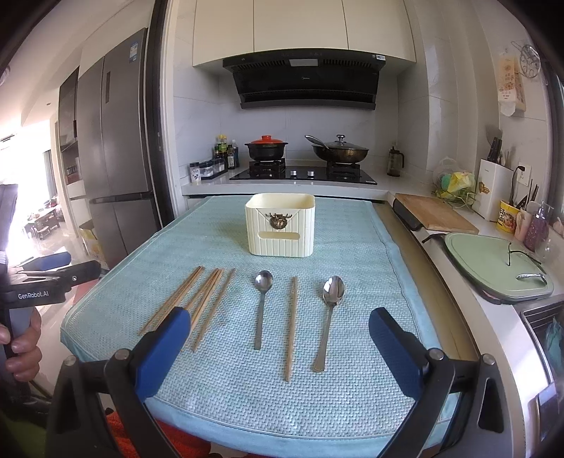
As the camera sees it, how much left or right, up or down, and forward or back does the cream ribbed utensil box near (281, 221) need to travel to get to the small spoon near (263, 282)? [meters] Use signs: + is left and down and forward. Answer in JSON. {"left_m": 0.036, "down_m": 0.127, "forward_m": -0.062}
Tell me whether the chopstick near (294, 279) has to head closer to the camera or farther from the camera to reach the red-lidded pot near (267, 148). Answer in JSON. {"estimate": "farther"}
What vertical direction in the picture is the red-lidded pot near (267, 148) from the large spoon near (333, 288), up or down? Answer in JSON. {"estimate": "up"}
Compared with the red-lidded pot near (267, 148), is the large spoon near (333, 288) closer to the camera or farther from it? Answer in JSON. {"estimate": "closer"}
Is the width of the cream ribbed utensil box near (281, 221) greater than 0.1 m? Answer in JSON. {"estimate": true}
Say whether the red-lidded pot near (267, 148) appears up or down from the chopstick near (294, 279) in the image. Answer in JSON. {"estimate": "up"}
